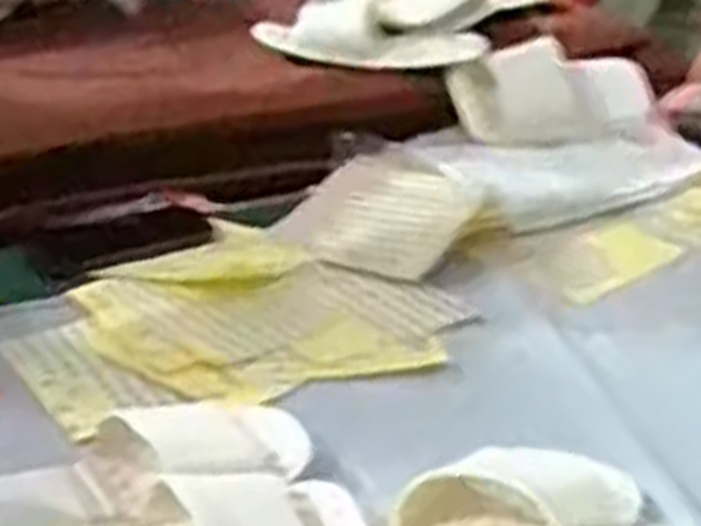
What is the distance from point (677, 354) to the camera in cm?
112.2

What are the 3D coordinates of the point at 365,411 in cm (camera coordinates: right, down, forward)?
(1.1, 11.2, 101.3)

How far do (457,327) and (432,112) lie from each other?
38.1 cm

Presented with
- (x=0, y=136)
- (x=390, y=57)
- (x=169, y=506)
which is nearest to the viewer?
(x=169, y=506)

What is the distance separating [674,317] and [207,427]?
484mm

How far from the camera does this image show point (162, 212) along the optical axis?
1304 mm

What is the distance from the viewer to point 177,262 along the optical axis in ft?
3.950

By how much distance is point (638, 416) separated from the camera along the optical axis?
1059mm

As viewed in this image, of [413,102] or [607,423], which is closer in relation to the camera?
[607,423]

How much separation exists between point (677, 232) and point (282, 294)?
0.394 m

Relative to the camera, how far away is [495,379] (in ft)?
3.486

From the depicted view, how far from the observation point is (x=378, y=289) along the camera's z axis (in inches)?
44.19

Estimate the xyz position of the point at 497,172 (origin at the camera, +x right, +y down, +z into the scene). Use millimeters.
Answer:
(146, -90, 1354)

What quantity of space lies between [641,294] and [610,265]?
4.6 centimetres

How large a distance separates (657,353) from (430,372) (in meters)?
0.204

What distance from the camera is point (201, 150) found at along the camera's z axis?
4.299 ft

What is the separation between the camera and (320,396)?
1.015 m

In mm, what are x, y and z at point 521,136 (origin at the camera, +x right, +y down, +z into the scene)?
(180, -133, 1441)

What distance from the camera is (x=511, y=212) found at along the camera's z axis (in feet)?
4.195

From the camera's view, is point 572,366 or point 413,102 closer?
point 572,366

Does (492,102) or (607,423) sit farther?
(492,102)

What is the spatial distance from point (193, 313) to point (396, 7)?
0.471 metres

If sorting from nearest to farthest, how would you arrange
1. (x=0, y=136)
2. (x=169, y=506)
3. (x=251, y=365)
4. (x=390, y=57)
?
(x=169, y=506) → (x=251, y=365) → (x=0, y=136) → (x=390, y=57)
